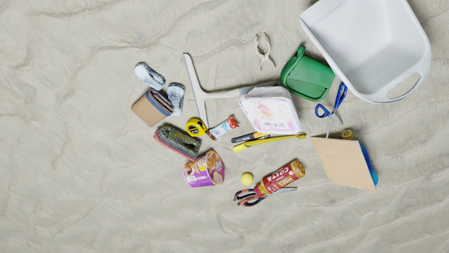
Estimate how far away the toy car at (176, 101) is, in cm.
90.9
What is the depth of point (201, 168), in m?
0.963
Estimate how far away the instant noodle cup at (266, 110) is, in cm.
85.7
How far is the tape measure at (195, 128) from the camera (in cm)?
95.6
